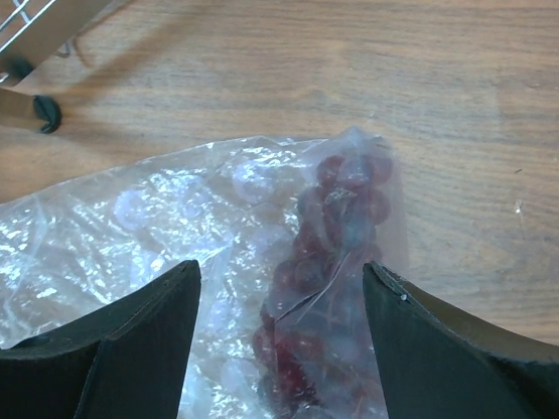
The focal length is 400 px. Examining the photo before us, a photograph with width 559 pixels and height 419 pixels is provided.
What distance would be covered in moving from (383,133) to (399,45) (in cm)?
4.9

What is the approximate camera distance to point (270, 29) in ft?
0.753

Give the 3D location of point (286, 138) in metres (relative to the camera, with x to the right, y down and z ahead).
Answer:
(0.004, -0.042, 0.235)

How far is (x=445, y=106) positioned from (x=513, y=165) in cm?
5.0

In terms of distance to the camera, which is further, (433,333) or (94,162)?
(94,162)

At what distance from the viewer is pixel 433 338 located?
0.079m

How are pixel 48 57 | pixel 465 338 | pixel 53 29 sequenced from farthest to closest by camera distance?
pixel 48 57
pixel 53 29
pixel 465 338

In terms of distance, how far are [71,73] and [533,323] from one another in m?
0.318

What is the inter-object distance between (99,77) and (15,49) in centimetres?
4.9

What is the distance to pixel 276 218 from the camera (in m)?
0.240

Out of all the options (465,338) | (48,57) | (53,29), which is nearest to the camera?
(465,338)

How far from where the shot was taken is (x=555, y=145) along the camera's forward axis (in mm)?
215

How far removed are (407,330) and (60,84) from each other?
25.3cm

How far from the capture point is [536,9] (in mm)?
210

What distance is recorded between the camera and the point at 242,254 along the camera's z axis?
0.245 m

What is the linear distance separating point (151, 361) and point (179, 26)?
20.4 cm

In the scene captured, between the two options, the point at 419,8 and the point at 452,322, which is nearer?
the point at 452,322

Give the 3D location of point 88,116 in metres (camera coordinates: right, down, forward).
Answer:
(-0.120, -0.058, 0.250)

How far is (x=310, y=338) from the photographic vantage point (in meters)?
0.231

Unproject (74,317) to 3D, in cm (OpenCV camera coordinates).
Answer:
(-13.9, 7.3, 26.5)

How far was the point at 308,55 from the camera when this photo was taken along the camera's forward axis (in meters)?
0.228

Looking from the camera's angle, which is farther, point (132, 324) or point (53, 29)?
point (53, 29)

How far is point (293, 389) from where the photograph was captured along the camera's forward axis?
23.1cm
